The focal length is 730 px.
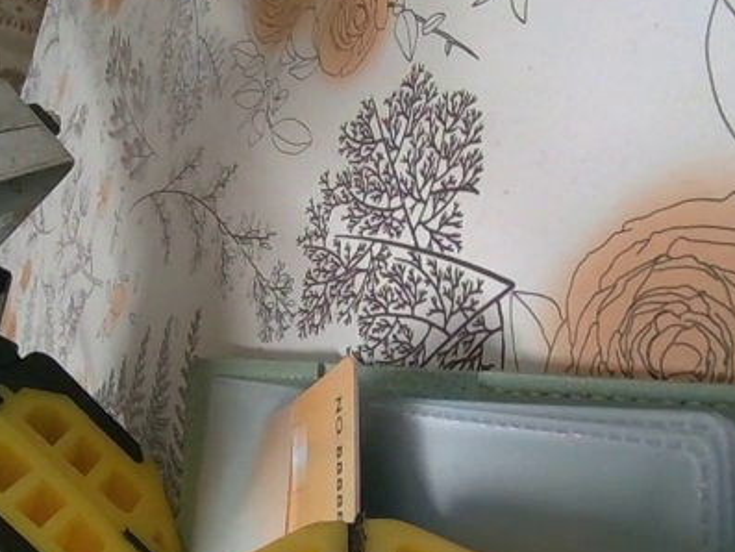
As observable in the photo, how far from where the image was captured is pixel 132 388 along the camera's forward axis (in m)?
0.230

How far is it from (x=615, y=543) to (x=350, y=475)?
37 millimetres

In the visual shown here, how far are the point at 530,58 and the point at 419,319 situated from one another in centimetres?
4.5

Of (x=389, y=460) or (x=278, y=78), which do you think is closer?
(x=389, y=460)

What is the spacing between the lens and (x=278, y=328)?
161 mm

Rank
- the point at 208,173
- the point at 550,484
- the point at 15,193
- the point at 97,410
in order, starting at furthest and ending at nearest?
the point at 208,173
the point at 97,410
the point at 15,193
the point at 550,484

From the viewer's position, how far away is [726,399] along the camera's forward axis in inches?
3.13

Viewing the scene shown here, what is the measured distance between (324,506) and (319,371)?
39 millimetres

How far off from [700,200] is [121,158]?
240mm

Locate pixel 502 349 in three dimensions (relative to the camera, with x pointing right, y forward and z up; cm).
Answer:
(2.0, 10.7, -1.1)

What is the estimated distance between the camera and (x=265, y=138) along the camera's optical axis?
18.1cm

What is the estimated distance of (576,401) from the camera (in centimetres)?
9.3

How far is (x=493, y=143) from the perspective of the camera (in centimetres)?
11.6

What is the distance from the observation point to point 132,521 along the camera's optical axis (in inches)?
6.58

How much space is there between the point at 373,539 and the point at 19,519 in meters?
0.098

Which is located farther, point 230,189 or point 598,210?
point 230,189

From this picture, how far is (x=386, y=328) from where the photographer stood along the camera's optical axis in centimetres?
13.0

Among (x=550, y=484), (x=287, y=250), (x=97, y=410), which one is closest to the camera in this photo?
(x=550, y=484)

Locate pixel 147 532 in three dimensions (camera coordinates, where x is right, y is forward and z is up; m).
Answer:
(-0.052, 0.168, -0.061)

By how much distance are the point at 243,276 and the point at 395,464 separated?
80mm

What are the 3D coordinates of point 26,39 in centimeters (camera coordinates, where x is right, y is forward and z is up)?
(-26.7, 55.7, 18.5)

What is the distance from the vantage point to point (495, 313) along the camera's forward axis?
11.0 centimetres

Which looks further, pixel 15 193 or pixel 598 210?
pixel 15 193
